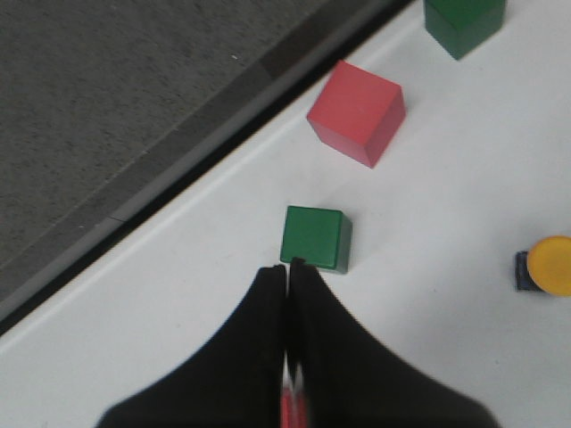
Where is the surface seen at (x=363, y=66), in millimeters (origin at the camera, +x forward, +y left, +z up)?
(447, -79, 130)

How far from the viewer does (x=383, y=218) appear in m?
0.400

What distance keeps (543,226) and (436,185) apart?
88 mm

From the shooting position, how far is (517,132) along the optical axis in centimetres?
38.2

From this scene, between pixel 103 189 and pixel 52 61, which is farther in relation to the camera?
pixel 52 61

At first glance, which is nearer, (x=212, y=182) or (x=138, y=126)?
(x=138, y=126)

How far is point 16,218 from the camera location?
0.414m

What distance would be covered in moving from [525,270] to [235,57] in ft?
0.951

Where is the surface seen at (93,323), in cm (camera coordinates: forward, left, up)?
(47.0, 20.6, -13.8)

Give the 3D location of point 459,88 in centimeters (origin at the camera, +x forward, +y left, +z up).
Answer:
(40.9, -16.0, 9.8)

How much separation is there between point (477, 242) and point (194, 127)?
265 mm

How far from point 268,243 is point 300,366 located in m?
0.342

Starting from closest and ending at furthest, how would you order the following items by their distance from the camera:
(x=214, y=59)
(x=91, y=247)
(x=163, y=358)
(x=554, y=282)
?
(x=554, y=282) → (x=214, y=59) → (x=163, y=358) → (x=91, y=247)

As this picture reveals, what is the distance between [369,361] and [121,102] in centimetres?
39.4

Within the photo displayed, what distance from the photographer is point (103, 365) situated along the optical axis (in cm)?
45.3

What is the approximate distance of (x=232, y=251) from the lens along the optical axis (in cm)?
44.0

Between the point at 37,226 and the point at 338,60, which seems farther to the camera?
the point at 338,60

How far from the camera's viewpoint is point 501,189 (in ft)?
1.227

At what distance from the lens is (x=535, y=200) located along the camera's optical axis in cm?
36.3

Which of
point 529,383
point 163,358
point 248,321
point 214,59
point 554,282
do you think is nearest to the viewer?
point 248,321

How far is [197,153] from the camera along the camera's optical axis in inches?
17.80

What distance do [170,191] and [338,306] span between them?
0.411m

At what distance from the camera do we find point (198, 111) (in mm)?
384
